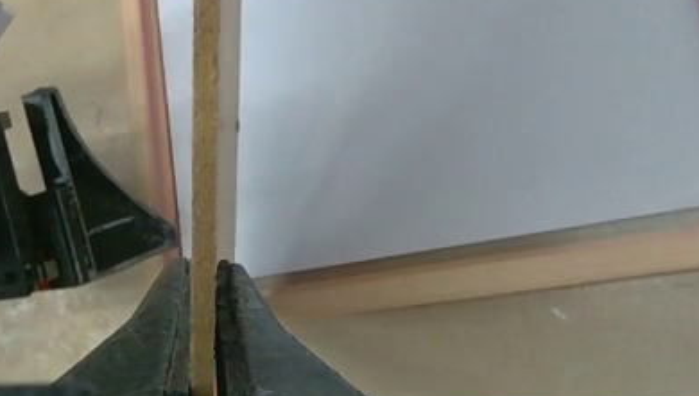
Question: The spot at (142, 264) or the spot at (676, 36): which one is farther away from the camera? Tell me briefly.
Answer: the spot at (142, 264)

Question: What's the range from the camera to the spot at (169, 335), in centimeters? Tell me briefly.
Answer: Roughly 10.0 cm from the viewpoint.

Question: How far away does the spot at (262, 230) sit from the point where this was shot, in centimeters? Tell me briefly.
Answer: Looks like 46.3 cm.

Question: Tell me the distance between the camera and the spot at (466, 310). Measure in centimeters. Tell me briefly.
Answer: The camera is 42.5 cm from the spot at (466, 310).

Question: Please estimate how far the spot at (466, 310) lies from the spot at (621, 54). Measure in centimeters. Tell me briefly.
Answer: It comes to 15.2 cm.

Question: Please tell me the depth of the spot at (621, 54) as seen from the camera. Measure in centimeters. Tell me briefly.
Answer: Its depth is about 41.6 cm.

